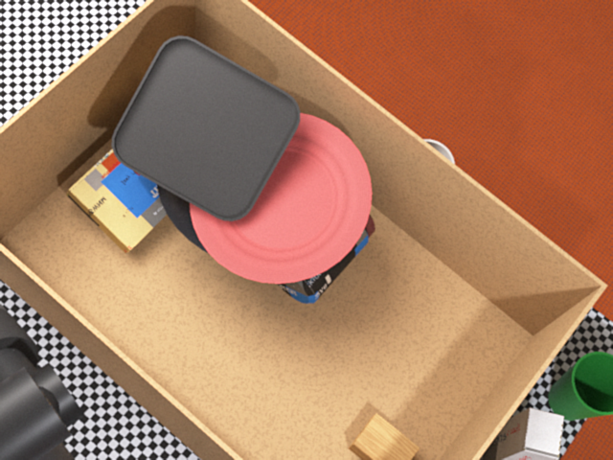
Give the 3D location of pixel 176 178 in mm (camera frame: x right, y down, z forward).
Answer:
(-149, -59, 1063)

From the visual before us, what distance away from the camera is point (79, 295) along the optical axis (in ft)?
3.770

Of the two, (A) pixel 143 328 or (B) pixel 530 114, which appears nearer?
(A) pixel 143 328

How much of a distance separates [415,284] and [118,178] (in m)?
0.403

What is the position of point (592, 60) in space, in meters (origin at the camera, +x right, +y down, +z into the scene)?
(0.715, -0.423, 2.309)

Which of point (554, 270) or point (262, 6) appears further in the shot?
point (262, 6)

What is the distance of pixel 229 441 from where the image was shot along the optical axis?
1106mm

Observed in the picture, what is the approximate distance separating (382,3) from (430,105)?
0.301m

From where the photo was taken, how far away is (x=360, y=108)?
1070mm

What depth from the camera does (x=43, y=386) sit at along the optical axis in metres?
0.802

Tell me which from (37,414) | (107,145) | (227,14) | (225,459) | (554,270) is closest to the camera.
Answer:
(37,414)

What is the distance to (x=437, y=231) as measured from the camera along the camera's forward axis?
1.165 m

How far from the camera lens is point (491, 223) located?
3.474 ft

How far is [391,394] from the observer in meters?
1.149

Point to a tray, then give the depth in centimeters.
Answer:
(205, 128), 105.6 centimeters

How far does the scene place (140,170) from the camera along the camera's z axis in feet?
3.482

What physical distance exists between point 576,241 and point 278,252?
1.252 meters

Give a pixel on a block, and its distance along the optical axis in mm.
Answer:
[382,442], 1086 mm

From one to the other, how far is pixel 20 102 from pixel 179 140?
0.306 meters
